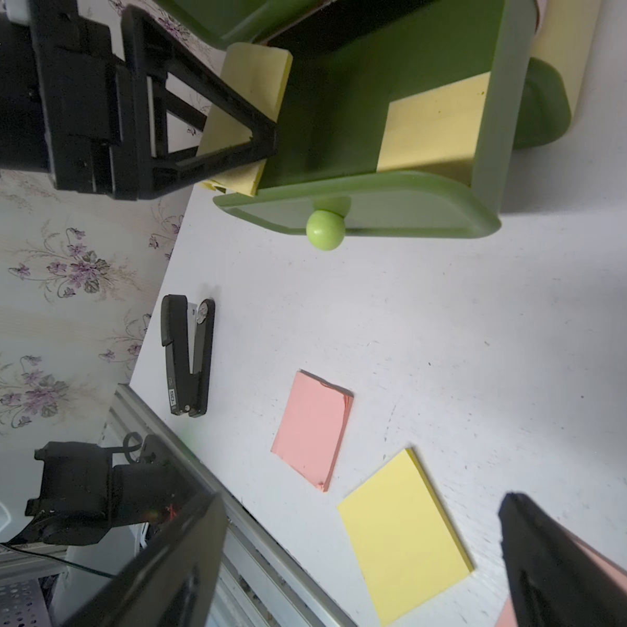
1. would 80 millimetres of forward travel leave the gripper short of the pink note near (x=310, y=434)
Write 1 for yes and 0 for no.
1
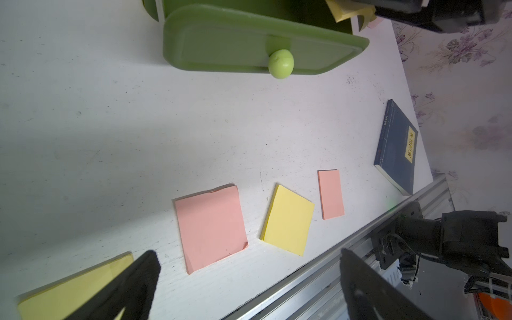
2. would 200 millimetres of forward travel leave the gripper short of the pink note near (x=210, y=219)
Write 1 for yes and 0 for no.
0
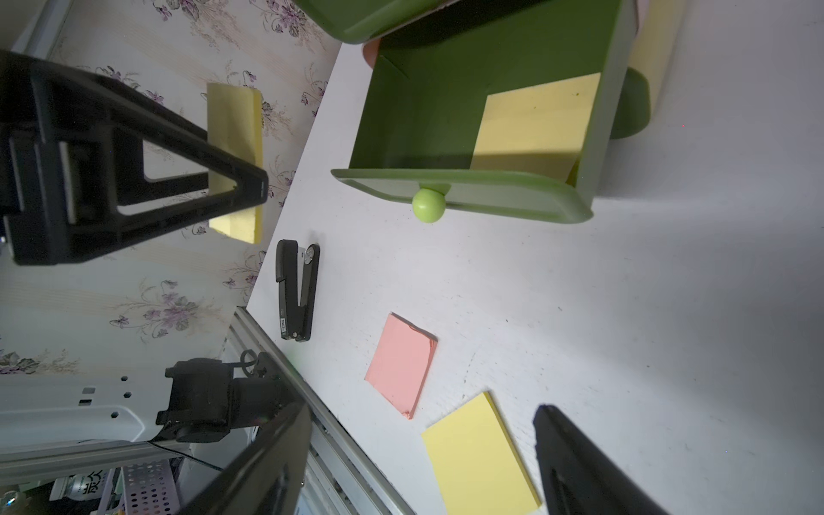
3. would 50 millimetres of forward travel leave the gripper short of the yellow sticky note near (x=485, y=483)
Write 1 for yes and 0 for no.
1
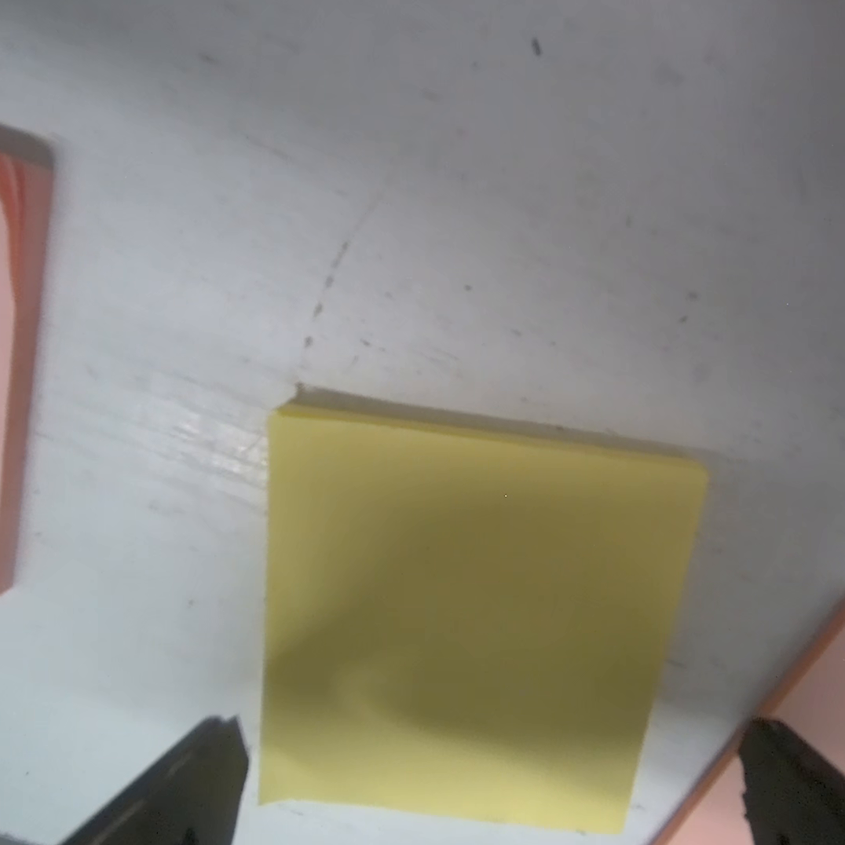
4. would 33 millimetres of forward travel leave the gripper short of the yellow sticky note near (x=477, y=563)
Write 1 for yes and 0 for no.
0
